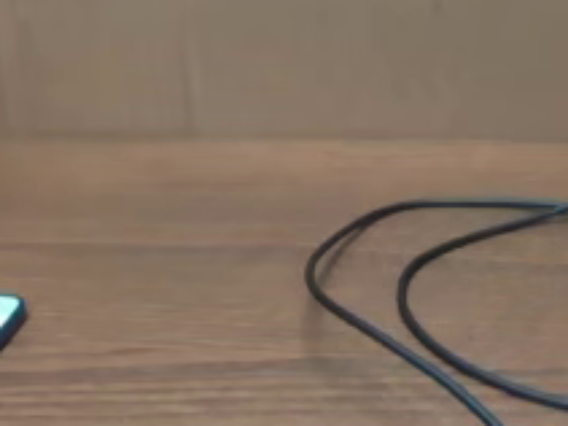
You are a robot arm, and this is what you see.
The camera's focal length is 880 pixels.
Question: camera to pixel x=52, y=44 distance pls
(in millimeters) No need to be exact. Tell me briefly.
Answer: It's roughly 635 mm from the lens.

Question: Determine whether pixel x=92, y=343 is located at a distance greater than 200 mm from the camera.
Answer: yes

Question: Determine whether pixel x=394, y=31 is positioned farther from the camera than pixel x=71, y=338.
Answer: yes

